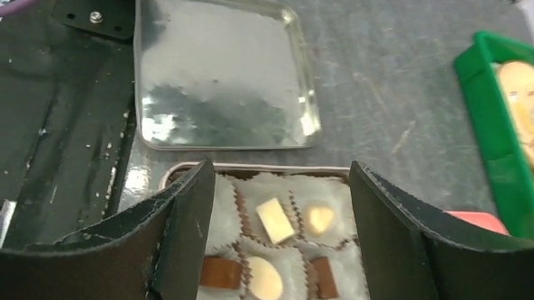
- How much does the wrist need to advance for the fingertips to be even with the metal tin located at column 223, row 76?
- 201 millimetres
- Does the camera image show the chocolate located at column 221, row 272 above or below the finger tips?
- below
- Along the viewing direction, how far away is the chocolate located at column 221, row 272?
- 266 millimetres
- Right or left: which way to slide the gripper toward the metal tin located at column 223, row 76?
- left
